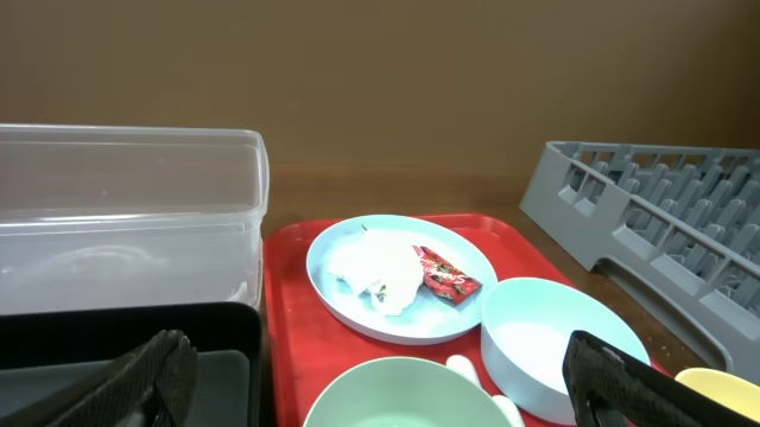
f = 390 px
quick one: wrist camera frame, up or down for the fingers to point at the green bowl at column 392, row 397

down

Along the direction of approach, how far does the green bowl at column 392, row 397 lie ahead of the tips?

approx. 10.3cm

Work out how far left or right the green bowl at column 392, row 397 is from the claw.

right by 0.8cm

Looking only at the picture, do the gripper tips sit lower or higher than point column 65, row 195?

lower

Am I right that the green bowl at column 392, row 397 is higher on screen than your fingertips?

no

